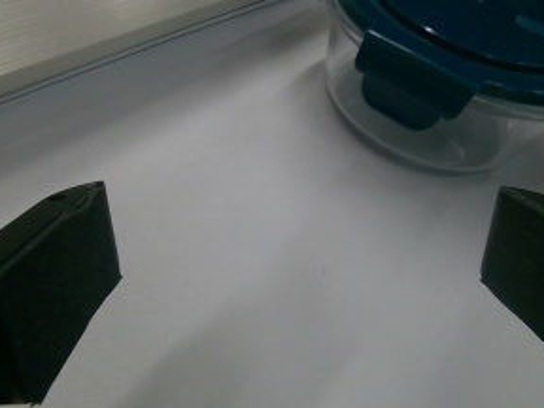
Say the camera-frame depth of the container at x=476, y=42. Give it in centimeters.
approximately 18.1 cm

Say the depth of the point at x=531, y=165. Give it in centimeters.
approximately 24.8 cm

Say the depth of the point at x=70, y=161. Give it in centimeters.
approximately 18.5 cm

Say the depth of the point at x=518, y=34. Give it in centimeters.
approximately 19.4 cm

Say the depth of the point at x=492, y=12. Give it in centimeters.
approximately 20.4 cm

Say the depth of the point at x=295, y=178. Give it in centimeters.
approximately 20.4 cm

